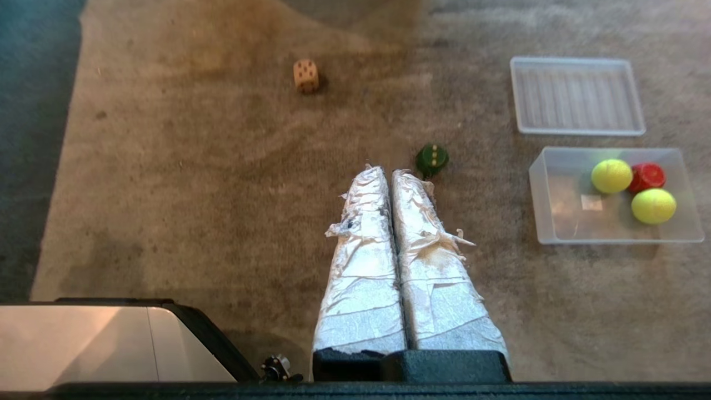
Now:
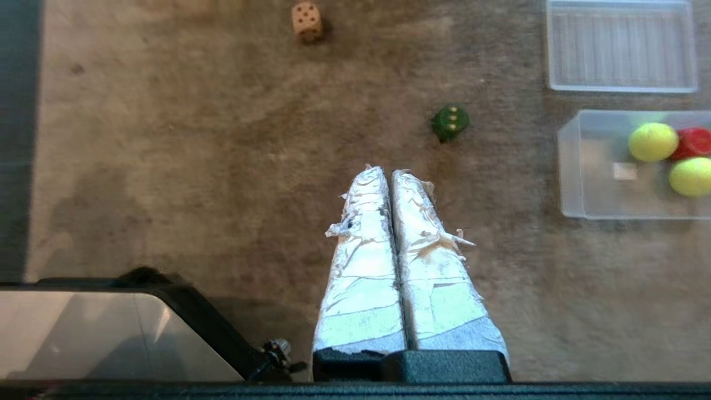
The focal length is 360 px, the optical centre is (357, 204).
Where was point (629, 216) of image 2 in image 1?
[600, 243]
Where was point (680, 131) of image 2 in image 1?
[634, 166]
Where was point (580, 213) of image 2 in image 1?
[554, 239]
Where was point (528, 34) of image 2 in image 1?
[497, 87]
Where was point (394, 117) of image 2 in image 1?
[382, 156]
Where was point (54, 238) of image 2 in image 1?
[62, 266]
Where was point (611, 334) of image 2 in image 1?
[594, 356]
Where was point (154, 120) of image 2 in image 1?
[165, 159]
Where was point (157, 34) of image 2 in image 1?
[174, 86]
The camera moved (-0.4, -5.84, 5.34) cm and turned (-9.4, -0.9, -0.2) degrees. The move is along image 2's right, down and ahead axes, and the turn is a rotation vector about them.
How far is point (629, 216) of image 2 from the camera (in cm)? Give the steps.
Same point in image 1: (600, 243)
Lens distortion: small
Corrected for the turn = (600, 243) rotated by (9.4, 0.9, 0.2) degrees = (607, 185)
Parallax in y = 185 − 216 = -31 px
Pixels from centre = 185 − 204 = -19 px
Depth = (focal length × move down − pixels from centre × move ahead) ÷ parallax = (360 × (-5.84) − (-19) × 5.34) ÷ (-31) = (-2102.4 − (-101.46)) ÷ (-31) = -2000.94 ÷ (-31) = 64.5 cm
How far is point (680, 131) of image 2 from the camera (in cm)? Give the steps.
Same point in image 1: (634, 166)
Lens distortion: small
Corrected for the turn = (634, 166) rotated by (9.4, 0.9, 0.2) degrees = (652, 105)
Parallax in x = 652 − 680 = -28 px
Pixels from centre = 652 − 357 = 295 px
Depth = (focal length × move right − pixels from centre × move ahead) ÷ parallax = (360 × (-0.4) − 295 × 5.34) ÷ (-28) = (-144 − 1575.3) ÷ (-28) = -1719.3 ÷ (-28) = 61.4 cm
